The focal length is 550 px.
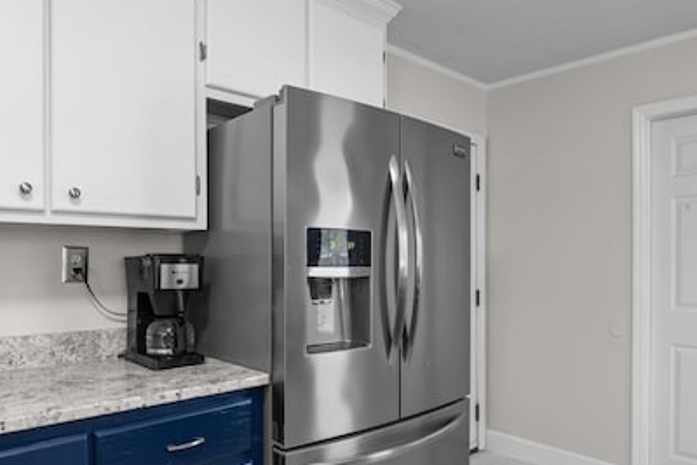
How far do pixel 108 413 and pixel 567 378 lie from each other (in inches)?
110

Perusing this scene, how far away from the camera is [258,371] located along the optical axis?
1767 millimetres

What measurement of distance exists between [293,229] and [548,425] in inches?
101

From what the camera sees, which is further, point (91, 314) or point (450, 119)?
point (450, 119)

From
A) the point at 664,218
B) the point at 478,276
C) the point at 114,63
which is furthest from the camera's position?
the point at 478,276

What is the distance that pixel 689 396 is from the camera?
2953 millimetres

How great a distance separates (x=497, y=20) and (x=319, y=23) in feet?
3.31

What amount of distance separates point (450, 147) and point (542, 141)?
1585 mm

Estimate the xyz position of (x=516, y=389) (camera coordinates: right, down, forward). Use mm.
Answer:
(1125, 1051, 3595)

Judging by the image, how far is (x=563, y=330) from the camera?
3.40 m

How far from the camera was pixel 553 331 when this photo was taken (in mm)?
3446

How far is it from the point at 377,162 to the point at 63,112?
100 cm

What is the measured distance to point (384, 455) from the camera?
1889 mm

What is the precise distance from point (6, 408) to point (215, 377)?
556 millimetres

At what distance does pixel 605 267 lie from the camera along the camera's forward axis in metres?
3.23

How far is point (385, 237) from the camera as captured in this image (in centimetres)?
196

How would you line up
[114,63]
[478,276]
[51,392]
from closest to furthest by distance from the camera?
[51,392], [114,63], [478,276]

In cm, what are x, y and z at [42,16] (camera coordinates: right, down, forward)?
(-91, -64, 169)

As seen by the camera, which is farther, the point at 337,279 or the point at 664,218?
the point at 664,218

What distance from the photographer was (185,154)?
197 cm

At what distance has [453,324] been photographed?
87.2 inches

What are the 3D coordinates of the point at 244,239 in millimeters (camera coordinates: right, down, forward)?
(-350, 27, 1871)
